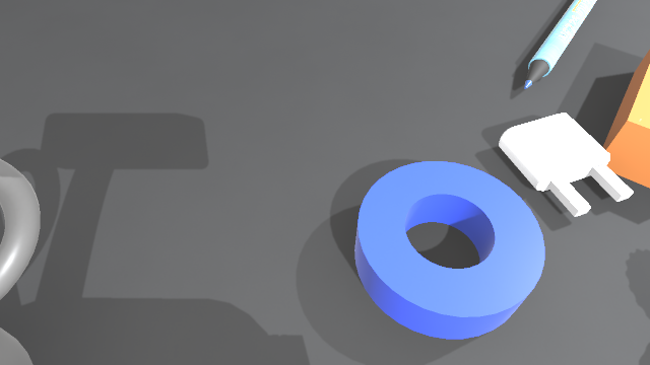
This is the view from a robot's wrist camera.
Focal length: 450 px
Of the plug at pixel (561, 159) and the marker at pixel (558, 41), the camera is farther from the marker.
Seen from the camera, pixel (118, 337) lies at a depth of 0.154 m.
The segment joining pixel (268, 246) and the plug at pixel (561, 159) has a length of 0.128 m.
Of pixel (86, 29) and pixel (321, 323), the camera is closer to pixel (321, 323).
